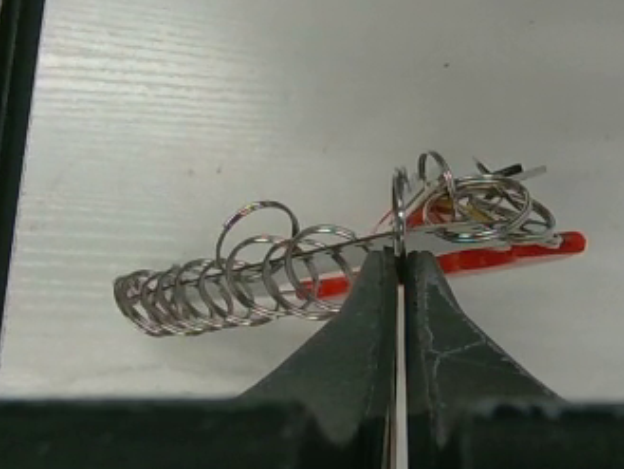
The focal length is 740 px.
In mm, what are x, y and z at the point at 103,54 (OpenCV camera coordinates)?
(-76, -67, 283)

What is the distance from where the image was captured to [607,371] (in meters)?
0.290

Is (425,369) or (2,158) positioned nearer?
(425,369)

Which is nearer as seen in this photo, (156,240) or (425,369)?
(425,369)

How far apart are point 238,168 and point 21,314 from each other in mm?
90

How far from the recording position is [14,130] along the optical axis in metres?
0.278

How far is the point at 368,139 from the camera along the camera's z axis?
11.34 inches

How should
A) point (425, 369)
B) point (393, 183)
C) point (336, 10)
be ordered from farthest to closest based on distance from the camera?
point (336, 10) > point (393, 183) > point (425, 369)

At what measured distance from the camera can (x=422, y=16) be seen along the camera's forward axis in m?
0.293

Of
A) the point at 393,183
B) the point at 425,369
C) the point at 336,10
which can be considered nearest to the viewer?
the point at 425,369

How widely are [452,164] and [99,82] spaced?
0.137 m

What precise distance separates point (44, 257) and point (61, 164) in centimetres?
3.4

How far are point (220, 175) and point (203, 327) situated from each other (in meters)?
0.056

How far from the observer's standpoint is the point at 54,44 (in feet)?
0.923

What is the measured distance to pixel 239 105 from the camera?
0.285m

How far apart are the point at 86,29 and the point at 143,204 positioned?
0.225 feet

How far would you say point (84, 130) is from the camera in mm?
281

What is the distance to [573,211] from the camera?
293 millimetres

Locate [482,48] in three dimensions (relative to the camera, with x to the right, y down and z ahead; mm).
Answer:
(70, -76, 294)

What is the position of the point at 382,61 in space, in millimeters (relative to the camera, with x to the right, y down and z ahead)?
(28, -69, 290)

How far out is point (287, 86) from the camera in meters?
0.287

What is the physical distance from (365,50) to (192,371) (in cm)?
13.8

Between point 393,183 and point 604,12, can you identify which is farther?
point 604,12
